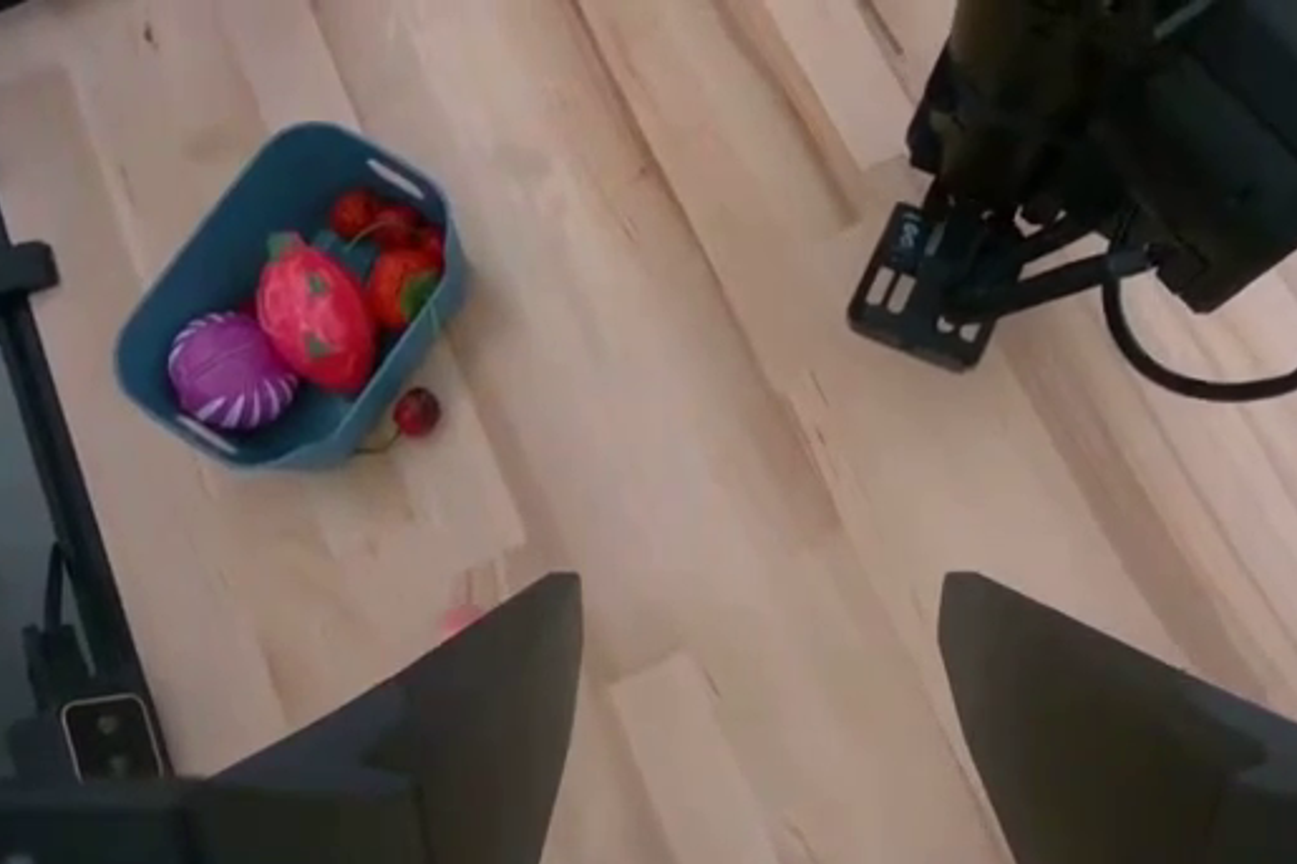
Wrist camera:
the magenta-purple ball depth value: 0.370 m
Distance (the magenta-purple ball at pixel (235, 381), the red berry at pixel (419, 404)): 0.080 m
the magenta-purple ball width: 0.047 m
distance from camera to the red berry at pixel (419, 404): 0.393 m
